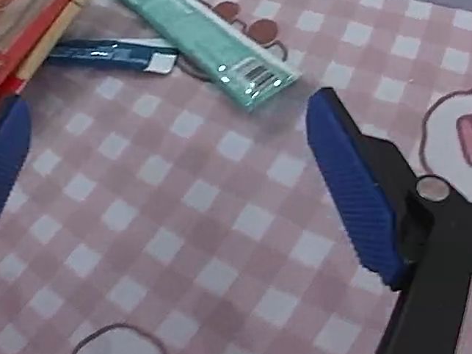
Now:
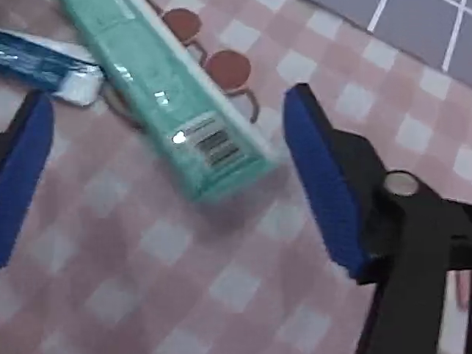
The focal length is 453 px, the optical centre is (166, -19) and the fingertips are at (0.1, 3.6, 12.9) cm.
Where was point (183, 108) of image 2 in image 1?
[233, 57]
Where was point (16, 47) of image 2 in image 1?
[113, 46]
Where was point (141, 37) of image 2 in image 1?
[198, 22]
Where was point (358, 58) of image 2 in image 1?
[356, 5]
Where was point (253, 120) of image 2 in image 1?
[284, 59]
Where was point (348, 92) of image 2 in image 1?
[350, 28]
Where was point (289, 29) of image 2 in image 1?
out of view
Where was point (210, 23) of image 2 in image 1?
[246, 6]
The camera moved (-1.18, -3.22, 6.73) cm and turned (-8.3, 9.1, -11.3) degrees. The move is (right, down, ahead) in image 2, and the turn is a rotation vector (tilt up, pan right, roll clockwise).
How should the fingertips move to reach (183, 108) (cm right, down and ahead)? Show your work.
Match in image 1: (233, 57)
Lens distortion: small
With the camera's turn undone = (233, 57) rotated by (8.3, -9.1, 11.3) degrees = (151, -5)
Disparity in y = -5 - 108 = -113 px
Pixels from centre = -5 - (-19) = 14 px
Depth = (focal length * move down - pixels from centre * move ahead) / disparity = (453 * (-3.22) - 14 * 6.73) / (-113) = (-1458.66 - 94.22) / (-113) = -1552.88 / (-113) = 13.7 cm
Right of the camera: about 0.5 cm
Down from the camera: about 4.0 cm
Offset = (right, down, depth) - fingertips = (0.5, 4.0, 13.7) - (0.1, 3.6, 12.9) = (0.4, 0.4, 0.8) cm
Would closing now pinch that exact spot? maybe
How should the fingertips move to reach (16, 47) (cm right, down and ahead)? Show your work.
Match in image 1: (113, 46)
Lens distortion: small
With the camera's turn undone = (113, 46) rotated by (8.3, -9.1, 11.3) degrees = (34, -38)
Disparity in y = -38 - 47 = -85 px
Pixels from centre = -38 - (-19) = -19 px
Depth = (focal length * move down - pixels from centre * move ahead) / disparity = (453 * (-3.22) - (-19) * 6.73) / (-85) = (-1458.66 - (-127.87)) / (-85) = -1330.79 / (-85) = 15.7 cm
Right of the camera: about -5.4 cm
Down from the camera: about 2.4 cm
Offset = (right, down, depth) - fingertips = (-5.4, 2.4, 15.7) - (0.1, 3.6, 12.9) = (-5.5, -1.2, 2.8) cm
Would closing now pinch that exact spot? no
